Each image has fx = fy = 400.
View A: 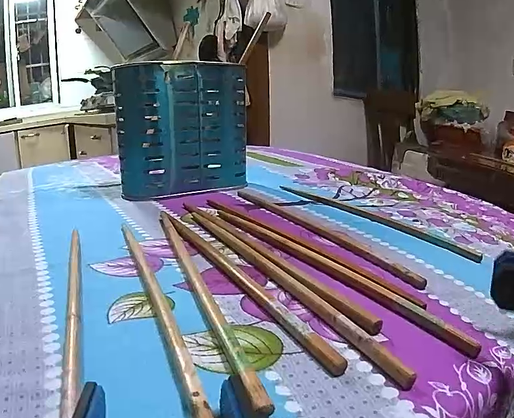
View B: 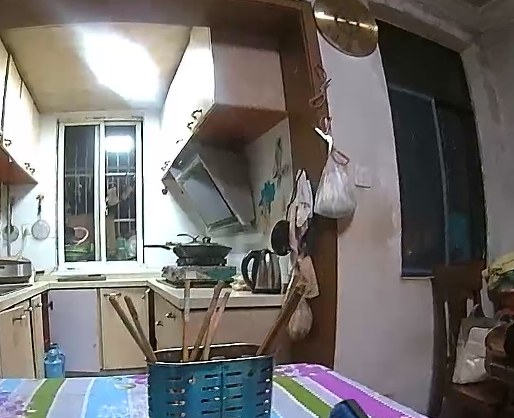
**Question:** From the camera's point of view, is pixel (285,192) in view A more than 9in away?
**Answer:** yes

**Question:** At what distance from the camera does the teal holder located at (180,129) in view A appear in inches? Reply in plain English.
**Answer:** The depth is 15.7in.

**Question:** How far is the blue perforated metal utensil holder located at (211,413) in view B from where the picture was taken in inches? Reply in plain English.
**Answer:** About 15.4in.

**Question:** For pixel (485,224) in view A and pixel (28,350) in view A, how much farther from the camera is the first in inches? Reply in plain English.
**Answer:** 9.6in farther.

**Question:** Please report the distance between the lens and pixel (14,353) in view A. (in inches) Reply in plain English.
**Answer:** That's 5.4in.

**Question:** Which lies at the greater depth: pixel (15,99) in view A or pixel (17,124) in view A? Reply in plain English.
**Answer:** Probably pixel (15,99) in view A.

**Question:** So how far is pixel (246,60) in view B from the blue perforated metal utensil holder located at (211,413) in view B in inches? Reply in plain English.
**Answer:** About 70.5in, straight-line.

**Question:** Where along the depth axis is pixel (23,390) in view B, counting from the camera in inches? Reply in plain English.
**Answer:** Roughly 24.2in from the viewpoint.

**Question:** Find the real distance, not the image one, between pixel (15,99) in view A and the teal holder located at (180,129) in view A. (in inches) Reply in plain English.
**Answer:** Close to 131.9in.

